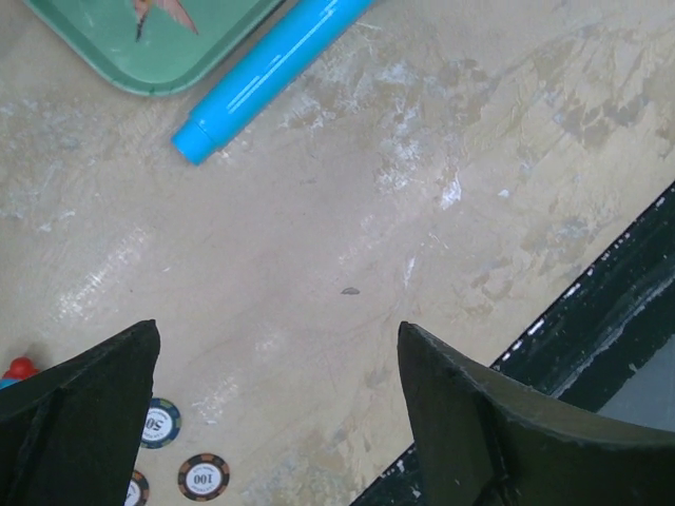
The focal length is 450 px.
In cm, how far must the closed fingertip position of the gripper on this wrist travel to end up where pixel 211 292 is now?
19.4

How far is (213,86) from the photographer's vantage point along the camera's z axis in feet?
1.001

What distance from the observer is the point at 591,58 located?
1.263 feet

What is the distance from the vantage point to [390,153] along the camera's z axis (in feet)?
1.145

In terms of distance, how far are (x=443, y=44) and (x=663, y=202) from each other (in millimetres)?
251

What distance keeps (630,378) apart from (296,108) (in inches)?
15.35

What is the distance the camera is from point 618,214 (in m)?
0.416

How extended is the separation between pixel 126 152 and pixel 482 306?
30.3cm

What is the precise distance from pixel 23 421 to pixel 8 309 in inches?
10.98

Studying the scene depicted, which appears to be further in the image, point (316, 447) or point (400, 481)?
point (400, 481)

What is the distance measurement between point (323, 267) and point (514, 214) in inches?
6.58

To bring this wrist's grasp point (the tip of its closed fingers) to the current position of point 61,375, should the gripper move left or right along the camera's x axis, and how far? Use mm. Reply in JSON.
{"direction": "left", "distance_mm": 39}

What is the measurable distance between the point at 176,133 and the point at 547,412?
0.269 meters

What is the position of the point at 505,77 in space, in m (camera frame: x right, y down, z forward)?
(0.131, -0.138, 0.366)

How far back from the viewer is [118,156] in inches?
11.63

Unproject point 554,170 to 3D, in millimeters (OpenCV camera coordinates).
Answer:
(180, -69, 391)

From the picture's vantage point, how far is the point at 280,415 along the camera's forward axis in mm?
356

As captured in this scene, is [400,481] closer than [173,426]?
No

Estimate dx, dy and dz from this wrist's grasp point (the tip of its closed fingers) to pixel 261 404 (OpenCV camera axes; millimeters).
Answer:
(-41, 93, 203)

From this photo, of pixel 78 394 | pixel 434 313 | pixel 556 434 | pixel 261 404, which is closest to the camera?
pixel 556 434

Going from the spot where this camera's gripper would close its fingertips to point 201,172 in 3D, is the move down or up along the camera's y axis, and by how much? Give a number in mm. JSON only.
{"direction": "up", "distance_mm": 82}

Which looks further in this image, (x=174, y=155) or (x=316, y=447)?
(x=316, y=447)

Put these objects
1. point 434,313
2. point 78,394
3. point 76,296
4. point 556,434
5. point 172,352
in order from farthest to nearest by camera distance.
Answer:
point 434,313 → point 172,352 → point 76,296 → point 78,394 → point 556,434

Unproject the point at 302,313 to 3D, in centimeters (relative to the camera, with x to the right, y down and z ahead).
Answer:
(-2.8, 4.7, 34.8)

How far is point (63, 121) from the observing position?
0.928 ft

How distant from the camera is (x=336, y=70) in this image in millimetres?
328

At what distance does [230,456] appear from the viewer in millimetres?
349
